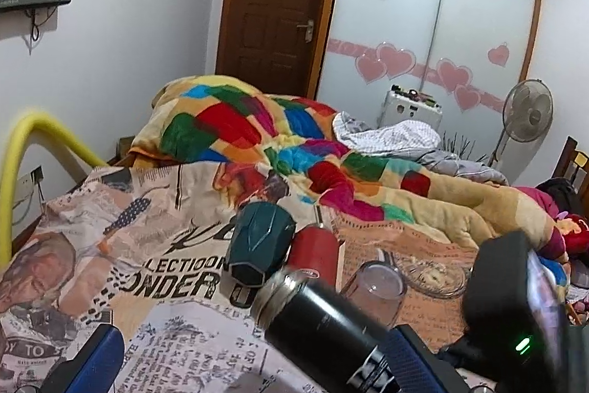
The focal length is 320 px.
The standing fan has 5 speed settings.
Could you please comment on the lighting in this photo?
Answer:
Fairly even indoor light, slightly dim
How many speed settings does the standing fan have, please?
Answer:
5 speed settings
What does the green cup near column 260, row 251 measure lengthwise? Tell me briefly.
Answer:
Best guess, 10.2 cm.
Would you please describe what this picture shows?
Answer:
A gripper's view of a bed with a newspaper-print sheet, where a few cups and a black bottle-like container sit in front of a rumpled multicoloured blanket, with a fan and a heart-decorated wardrobe in the background.
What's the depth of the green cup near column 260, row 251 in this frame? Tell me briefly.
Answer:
33.6 cm or so.
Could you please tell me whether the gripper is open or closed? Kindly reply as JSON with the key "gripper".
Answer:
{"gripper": "open"}
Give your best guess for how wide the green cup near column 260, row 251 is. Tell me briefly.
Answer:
6.3 cm wide.
